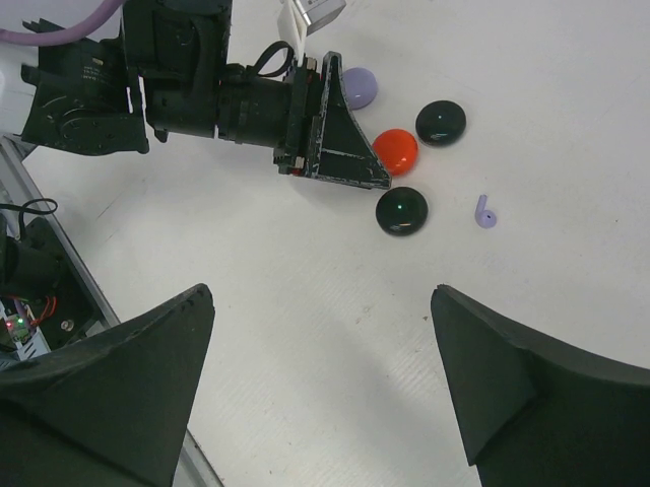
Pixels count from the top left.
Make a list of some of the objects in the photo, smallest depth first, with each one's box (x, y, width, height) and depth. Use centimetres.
small purple plastic piece: [475, 195, 23, 34]; 35.2 cm
black round stone: [376, 187, 53, 49]; 36.6 cm
black round stone: [416, 100, 50, 46]; 38.7 cm

